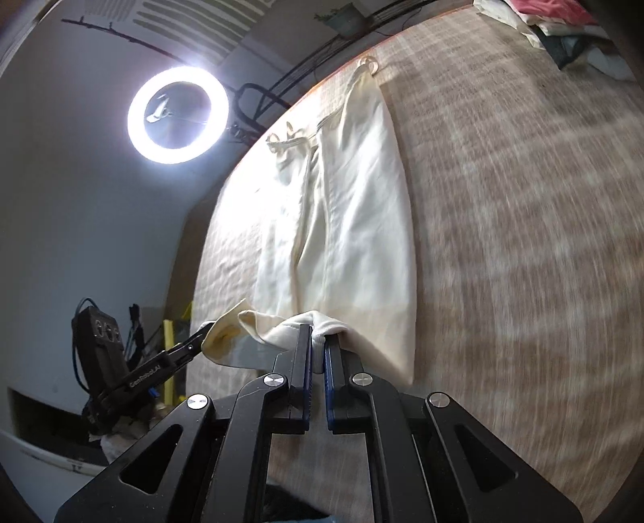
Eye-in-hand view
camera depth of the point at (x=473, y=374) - 0.107 meters.
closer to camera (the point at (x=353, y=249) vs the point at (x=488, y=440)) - The point at (x=488, y=440).
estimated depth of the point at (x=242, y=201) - 0.468 meters.
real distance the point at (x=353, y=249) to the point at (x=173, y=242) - 2.786 meters.
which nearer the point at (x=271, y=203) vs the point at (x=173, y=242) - The point at (x=271, y=203).
